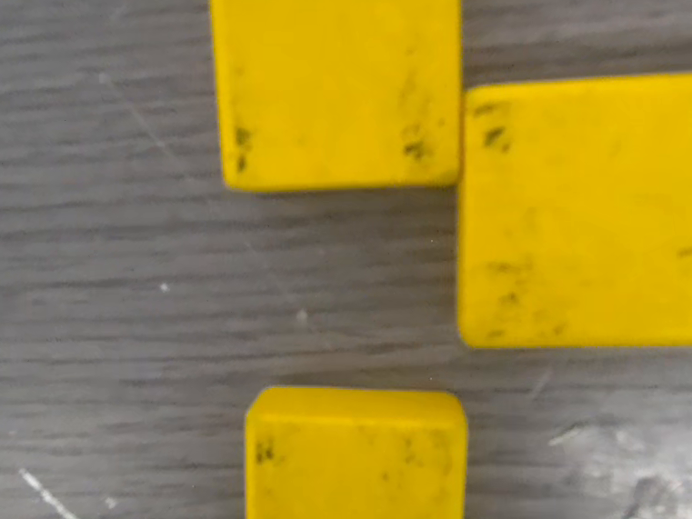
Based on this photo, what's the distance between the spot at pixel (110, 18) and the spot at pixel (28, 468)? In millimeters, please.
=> Somewhere around 67 millimeters.
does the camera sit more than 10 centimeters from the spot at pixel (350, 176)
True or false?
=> false
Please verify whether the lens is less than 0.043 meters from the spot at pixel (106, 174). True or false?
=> false
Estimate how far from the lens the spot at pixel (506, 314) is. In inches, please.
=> 2.9 inches.
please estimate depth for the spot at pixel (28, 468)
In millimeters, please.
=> 96 millimeters, roughly.
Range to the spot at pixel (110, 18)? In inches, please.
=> The spot at pixel (110, 18) sits about 3.6 inches away.
